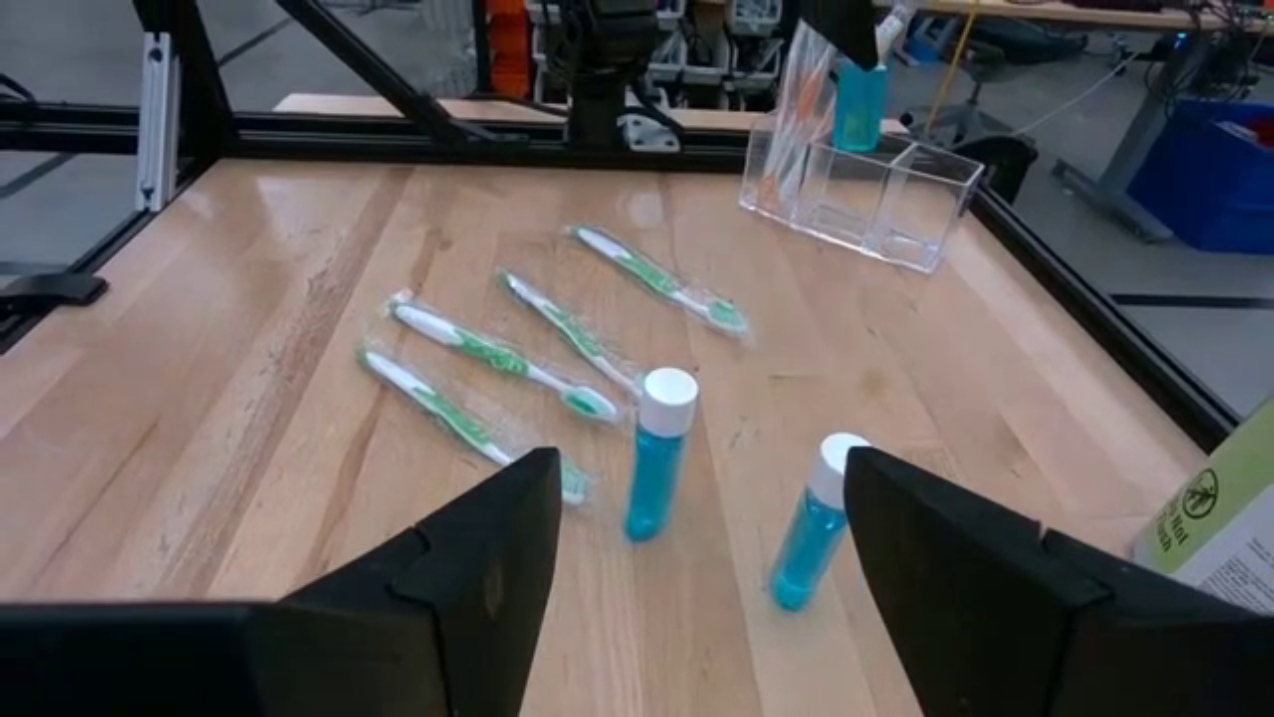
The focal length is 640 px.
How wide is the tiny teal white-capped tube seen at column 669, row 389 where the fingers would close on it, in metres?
0.021m.
